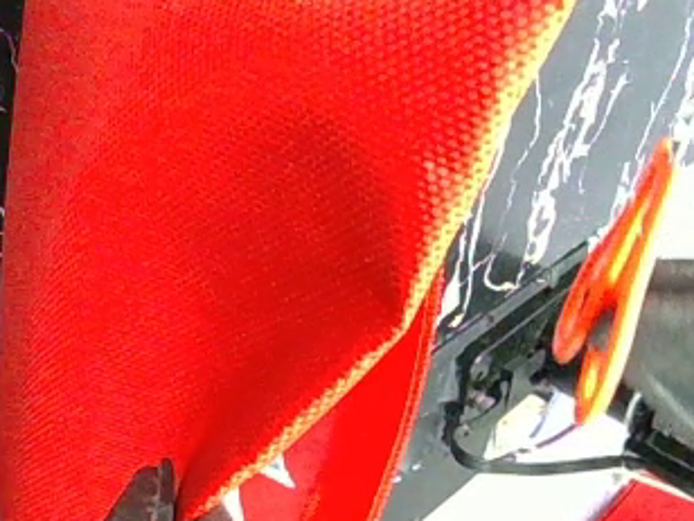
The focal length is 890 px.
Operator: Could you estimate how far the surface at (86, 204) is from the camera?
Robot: Maybe 0.153 m.
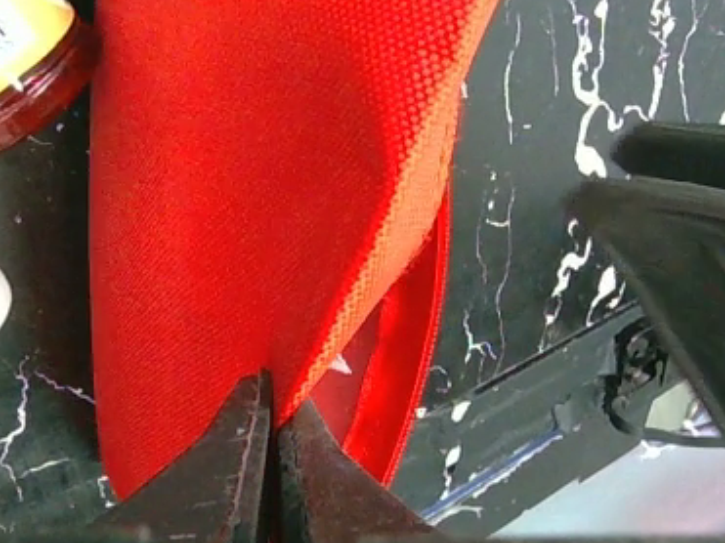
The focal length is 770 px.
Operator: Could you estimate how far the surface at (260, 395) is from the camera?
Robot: Maybe 0.129 m.
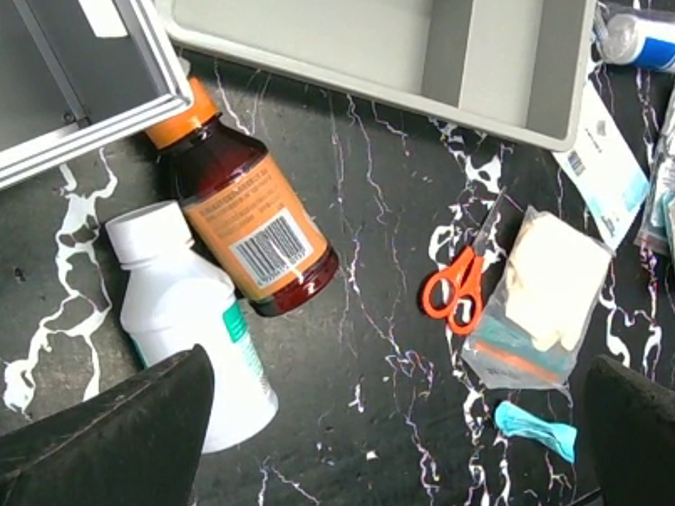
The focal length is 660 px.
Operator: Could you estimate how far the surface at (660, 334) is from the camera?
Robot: Maybe 0.477 m.
